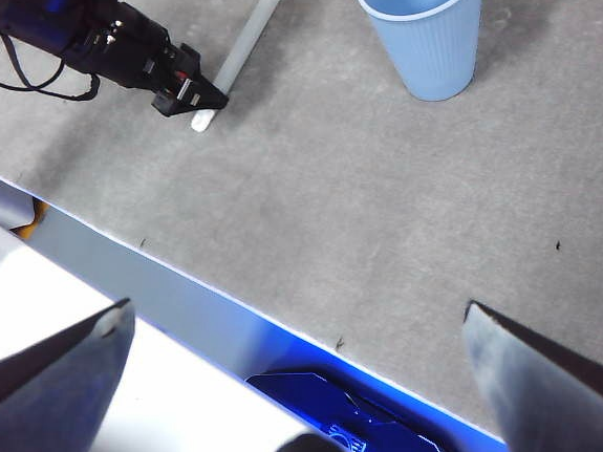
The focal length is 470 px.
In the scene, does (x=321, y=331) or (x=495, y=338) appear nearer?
(x=495, y=338)

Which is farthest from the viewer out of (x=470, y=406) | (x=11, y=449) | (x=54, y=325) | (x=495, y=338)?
(x=54, y=325)

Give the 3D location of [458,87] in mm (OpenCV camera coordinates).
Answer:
(124, -109, 372)

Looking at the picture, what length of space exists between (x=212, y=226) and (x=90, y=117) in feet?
0.79

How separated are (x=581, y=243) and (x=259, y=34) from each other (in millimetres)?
360

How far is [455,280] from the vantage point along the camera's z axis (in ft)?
1.08

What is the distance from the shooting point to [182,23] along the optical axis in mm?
551

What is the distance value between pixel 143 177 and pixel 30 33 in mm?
182

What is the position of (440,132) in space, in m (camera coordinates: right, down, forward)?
(0.111, -0.074, 0.374)

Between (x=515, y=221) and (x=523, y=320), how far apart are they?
68 millimetres

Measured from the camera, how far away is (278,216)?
0.40 meters

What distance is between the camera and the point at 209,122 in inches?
18.70

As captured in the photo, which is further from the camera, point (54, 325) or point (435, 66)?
point (54, 325)

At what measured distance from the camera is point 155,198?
1.529 ft

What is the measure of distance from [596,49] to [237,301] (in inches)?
13.20

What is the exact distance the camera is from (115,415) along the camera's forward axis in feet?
1.27

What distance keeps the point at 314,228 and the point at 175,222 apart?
141 millimetres

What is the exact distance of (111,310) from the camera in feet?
0.32

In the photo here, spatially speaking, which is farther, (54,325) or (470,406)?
(54,325)

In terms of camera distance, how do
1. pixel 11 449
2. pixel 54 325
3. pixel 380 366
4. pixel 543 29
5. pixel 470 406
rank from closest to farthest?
pixel 11 449 < pixel 470 406 < pixel 380 366 < pixel 543 29 < pixel 54 325

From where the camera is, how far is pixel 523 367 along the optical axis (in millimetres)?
88

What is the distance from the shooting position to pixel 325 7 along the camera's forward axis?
474 millimetres

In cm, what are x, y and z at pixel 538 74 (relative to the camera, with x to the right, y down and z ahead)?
(18.0, -11.5, 36.0)
